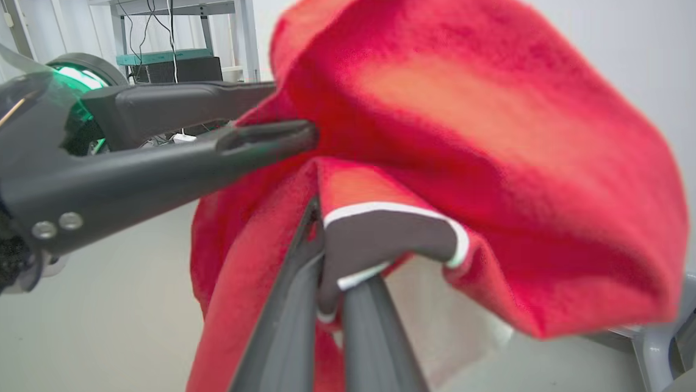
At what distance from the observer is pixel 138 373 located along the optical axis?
1.924ft

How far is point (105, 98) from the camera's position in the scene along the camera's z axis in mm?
102

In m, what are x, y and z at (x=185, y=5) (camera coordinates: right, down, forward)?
(-0.579, -0.678, 1.002)

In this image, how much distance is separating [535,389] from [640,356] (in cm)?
20.3

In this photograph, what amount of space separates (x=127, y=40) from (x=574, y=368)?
215.7 centimetres

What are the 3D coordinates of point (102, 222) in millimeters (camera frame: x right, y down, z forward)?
(-63, 7, 72)

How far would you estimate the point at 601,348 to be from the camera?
0.654 metres

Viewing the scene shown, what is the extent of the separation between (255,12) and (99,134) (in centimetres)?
77.9

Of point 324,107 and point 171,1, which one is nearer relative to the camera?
point 324,107

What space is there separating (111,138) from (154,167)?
0.192ft

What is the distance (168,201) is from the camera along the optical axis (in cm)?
7.7

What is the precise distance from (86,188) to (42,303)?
1043 millimetres

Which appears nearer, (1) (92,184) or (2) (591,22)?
(1) (92,184)

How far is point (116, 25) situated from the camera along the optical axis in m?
1.363

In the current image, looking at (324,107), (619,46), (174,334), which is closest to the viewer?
(324,107)

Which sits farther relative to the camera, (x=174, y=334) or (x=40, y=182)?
(x=174, y=334)

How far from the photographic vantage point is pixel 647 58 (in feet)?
1.401

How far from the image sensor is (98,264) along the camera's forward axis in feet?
2.842

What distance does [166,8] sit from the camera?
1058mm

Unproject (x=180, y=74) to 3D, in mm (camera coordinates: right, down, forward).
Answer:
(-983, -712, 1675)

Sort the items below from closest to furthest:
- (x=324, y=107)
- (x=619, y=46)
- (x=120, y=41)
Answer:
(x=324, y=107), (x=619, y=46), (x=120, y=41)

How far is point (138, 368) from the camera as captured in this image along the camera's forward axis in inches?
23.44

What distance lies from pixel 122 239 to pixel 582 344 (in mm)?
1328
